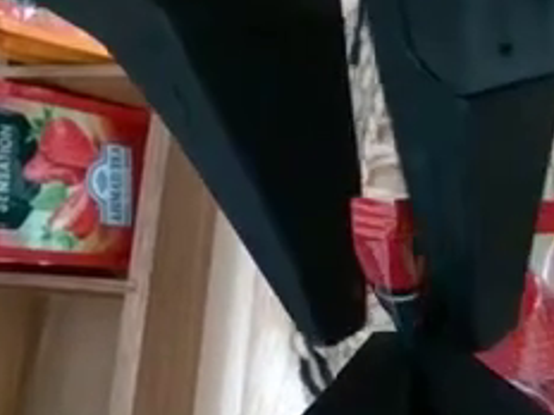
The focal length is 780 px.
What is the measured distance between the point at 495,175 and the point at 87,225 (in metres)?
0.210

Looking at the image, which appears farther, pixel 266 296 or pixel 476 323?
pixel 266 296

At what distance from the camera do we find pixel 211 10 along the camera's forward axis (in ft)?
0.357

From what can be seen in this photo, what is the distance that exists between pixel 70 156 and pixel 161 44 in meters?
0.181

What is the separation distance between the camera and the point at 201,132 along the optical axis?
0.110m

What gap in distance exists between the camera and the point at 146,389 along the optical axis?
0.839 ft

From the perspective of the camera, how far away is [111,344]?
11.84 inches

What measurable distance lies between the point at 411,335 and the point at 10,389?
230 mm

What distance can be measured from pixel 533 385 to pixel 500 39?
45mm

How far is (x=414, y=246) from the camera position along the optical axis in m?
0.100

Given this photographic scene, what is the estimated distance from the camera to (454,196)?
8.9 centimetres

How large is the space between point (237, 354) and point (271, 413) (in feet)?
0.084

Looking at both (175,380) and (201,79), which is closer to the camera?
(201,79)

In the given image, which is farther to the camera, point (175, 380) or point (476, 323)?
point (175, 380)

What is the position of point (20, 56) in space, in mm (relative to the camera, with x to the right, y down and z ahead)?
(-88, -52, 279)

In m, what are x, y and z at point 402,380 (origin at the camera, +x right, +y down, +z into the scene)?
(0.014, 0.020, 0.086)

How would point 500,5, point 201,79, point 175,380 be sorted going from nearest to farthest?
point 500,5, point 201,79, point 175,380

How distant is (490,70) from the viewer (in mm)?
82

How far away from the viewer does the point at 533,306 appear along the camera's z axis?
0.101m

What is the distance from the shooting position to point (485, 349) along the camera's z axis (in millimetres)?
97

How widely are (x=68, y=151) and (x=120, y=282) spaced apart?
0.174 feet

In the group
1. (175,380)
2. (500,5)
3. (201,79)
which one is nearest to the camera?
(500,5)

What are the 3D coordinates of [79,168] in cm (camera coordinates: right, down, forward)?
(-6.9, -1.4, 28.0)
